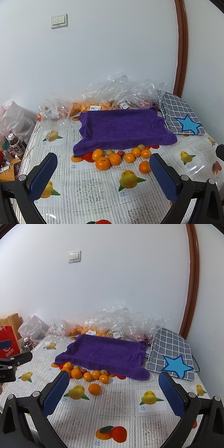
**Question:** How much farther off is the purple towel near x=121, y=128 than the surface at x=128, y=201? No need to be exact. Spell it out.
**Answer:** two hundred sixty-two millimetres

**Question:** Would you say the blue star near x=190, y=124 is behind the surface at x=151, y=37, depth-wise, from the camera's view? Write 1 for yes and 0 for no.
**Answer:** 0

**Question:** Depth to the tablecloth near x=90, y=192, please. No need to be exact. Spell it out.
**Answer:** two hundred thirty-eight millimetres

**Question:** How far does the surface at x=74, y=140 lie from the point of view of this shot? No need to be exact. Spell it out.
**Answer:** four hundred eleven millimetres

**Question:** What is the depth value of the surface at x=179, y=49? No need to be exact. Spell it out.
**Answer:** six hundred thirty-one millimetres

